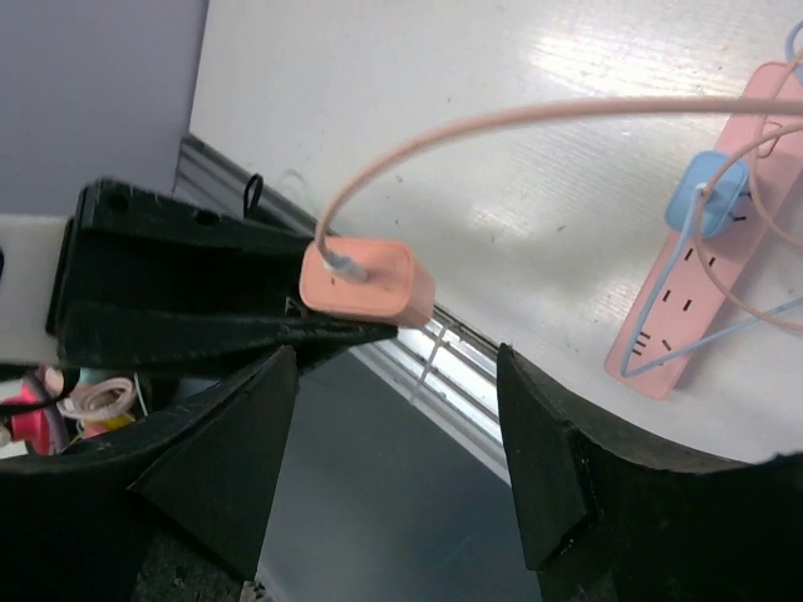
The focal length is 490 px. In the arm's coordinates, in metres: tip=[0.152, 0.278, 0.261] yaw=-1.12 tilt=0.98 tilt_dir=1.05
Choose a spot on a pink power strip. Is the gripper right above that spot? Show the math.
Pink power strip: at (686, 306)
Spot straight below the gripper: (643, 291)
Error right in the picture ~ 0.033 m
Error up in the picture ~ -0.005 m
Picture right, in the arm's axes = (cos(yaw), sin(yaw)) = (cos(-1.12), sin(-1.12)) = (0.436, -0.900)
Picture up, in the arm's axes = (-sin(yaw), cos(yaw)) = (0.900, 0.436)
Move = error right * picture right + error up * picture up = 0.033 * (0.436, -0.900) + (-0.005) * (0.900, 0.436) = (0.010, -0.032) m
New position = tip + move = (0.152, 0.278) + (0.010, -0.032) = (0.162, 0.246) m
Distance to move = sqrt(0.010**2 + (-0.032)**2) = 0.034 m
Lined up (within 0.02 m)? 0.034 >= 0.02, so no
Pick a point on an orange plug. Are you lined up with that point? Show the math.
Orange plug: at (397, 294)
Spot straight below the gripper: (643, 291)
Error right in the picture ~ -0.016 m
Error up in the picture ~ 0.017 m
Picture right, in the arm's axes = (cos(yaw), sin(yaw)) = (cos(-1.12), sin(-1.12)) = (0.436, -0.900)
Picture up, in the arm's axes = (-sin(yaw), cos(yaw)) = (0.900, 0.436)
Move = error right * picture right + error up * picture up = -0.016 * (0.436, -0.900) + 0.017 * (0.900, 0.436) = (0.008, 0.022) m
New position = tip + move = (0.152, 0.278) + (0.008, 0.022) = (0.160, 0.300) m
Distance to move = sqrt(0.008**2 + 0.022**2) = 0.023 m
Lined up (within 0.02 m)? 0.023 >= 0.02, so no
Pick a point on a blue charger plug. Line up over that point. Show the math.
Blue charger plug: at (732, 187)
Spot straight below the gripper: (643, 291)
Error right in the picture ~ 0.058 m
Error up in the picture ~ 0.061 m
Picture right, in the arm's axes = (cos(yaw), sin(yaw)) = (cos(-1.12), sin(-1.12)) = (0.436, -0.900)
Picture up, in the arm's axes = (-sin(yaw), cos(yaw)) = (0.900, 0.436)
Move = error right * picture right + error up * picture up = 0.058 * (0.436, -0.900) + 0.061 * (0.900, 0.436) = (0.080, -0.026) m
New position = tip + move = (0.152, 0.278) + (0.080, -0.026) = (0.232, 0.252) m
Distance to move = sqrt(0.080**2 + (-0.026)**2) = 0.084 m
Lined up before moving (within 0.02 m)? 0.084 >= 0.02, so no
